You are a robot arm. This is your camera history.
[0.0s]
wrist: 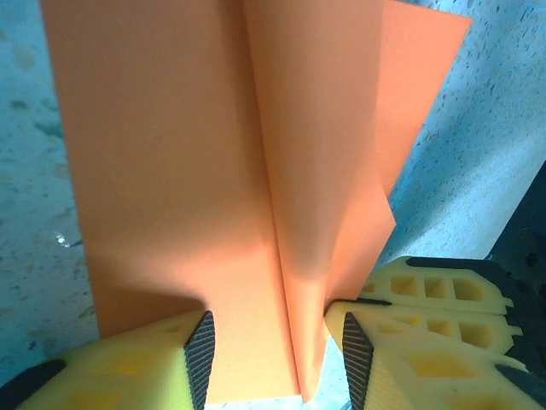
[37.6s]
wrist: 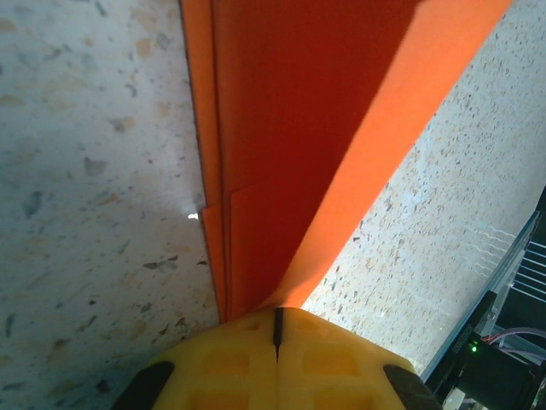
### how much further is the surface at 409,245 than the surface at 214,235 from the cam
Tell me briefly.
About 8.7 centimetres further away.

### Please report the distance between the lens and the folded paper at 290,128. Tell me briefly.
Approximately 5.3 centimetres.

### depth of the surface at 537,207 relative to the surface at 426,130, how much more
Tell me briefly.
41.7 centimetres more distance.

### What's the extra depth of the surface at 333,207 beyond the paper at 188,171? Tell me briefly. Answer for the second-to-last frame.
Close to 2.4 centimetres.

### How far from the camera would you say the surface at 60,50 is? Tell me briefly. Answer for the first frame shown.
It's about 4.4 centimetres away.

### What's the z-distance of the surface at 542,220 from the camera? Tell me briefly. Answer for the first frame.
It's 54.8 centimetres away.

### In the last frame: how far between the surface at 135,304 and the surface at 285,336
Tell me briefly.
The distance is about 3.2 centimetres.

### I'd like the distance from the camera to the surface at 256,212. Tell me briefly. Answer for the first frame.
The surface at 256,212 sits about 8.7 centimetres away.

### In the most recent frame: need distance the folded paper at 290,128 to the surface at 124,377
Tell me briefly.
Roughly 5.8 centimetres.

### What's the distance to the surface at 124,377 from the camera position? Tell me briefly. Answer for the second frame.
It's roughly 6.6 centimetres from the lens.

